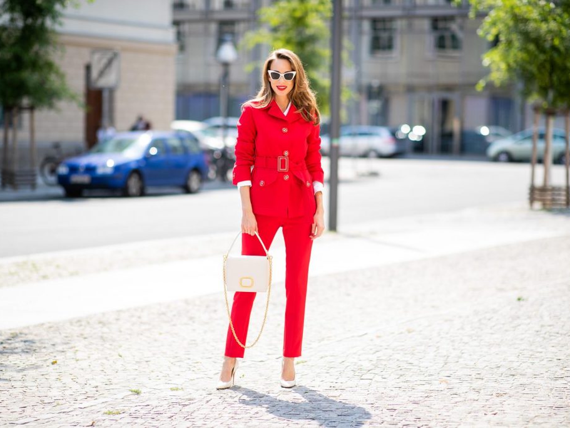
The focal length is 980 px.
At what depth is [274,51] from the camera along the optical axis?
219 inches

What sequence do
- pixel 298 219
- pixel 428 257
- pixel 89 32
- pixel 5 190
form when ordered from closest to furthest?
pixel 298 219 < pixel 428 257 < pixel 5 190 < pixel 89 32

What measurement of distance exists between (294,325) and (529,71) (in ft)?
45.8

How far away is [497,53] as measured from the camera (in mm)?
18642

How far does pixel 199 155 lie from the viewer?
2365 centimetres

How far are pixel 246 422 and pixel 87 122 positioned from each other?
2902cm

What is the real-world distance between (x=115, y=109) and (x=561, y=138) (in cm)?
1901

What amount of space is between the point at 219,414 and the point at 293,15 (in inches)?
1062

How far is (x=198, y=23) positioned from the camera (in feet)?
197

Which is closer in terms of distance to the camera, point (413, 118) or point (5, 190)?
point (5, 190)

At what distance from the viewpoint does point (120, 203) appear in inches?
779

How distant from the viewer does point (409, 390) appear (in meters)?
5.46

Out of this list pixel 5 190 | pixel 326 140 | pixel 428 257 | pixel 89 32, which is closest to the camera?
pixel 428 257

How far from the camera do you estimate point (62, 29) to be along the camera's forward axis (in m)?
29.6

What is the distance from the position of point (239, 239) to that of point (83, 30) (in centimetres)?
1844

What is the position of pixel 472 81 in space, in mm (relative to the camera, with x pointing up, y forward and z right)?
(7207, 53152, 10199)

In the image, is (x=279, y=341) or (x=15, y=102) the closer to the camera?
(x=279, y=341)

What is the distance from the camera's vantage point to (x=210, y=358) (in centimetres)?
640

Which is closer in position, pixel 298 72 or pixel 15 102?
pixel 298 72

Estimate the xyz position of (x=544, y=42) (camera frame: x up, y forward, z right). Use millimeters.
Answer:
(3136, 17952, 4766)

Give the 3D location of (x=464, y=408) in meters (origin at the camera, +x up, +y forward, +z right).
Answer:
(-1.00, 5.05, 0.93)

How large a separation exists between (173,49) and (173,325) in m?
27.1

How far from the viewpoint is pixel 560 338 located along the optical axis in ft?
22.3
